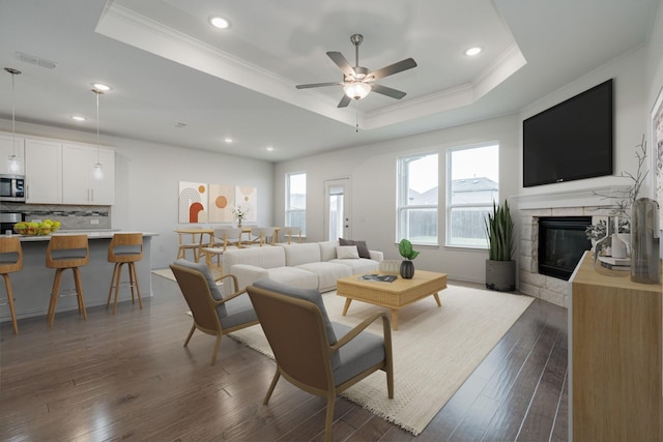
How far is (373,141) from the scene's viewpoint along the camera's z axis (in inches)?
270

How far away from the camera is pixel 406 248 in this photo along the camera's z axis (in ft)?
12.7

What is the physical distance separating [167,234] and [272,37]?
550 cm

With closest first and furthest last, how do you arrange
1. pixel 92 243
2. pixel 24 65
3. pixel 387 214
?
pixel 24 65 → pixel 92 243 → pixel 387 214

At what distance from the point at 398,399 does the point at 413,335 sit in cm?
108

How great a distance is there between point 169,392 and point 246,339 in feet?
3.03

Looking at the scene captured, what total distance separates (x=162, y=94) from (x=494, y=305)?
17.5ft

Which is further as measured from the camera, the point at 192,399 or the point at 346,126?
the point at 346,126

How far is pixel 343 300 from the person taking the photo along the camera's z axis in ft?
13.8

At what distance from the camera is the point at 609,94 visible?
3426 mm

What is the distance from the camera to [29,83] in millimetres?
3953

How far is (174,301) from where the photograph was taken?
14.0ft

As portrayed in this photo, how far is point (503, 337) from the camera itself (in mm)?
2979

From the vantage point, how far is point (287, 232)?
7055 millimetres

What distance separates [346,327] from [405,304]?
1267 mm

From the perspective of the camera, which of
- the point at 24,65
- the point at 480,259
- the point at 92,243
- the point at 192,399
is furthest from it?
the point at 480,259

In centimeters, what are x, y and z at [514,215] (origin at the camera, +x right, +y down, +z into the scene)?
(303, -9, 508)

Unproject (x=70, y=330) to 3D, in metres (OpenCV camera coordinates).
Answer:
(-2.72, 1.15, 3.19)

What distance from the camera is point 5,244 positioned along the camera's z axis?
3045 mm

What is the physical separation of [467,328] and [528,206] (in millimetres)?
2571

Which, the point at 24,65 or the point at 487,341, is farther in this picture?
the point at 24,65

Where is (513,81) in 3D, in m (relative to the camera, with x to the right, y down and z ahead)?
(2.32, -1.78, 3.90)

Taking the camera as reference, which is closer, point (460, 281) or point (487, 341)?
point (487, 341)
